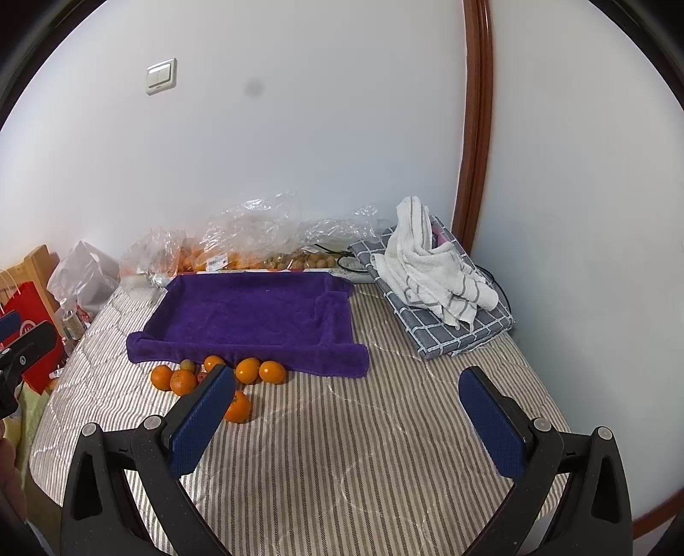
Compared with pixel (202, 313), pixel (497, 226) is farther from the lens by 4.5 inches.
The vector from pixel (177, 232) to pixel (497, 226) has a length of 31.6 inches.
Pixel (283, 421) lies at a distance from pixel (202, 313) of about 10.8 inches.
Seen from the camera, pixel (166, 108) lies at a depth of 16.1 inches.
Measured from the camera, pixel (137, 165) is 18.3 inches away.
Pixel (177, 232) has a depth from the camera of 22.0 inches.
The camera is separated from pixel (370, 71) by 17.8 inches.
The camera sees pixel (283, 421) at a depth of 11.6 inches.
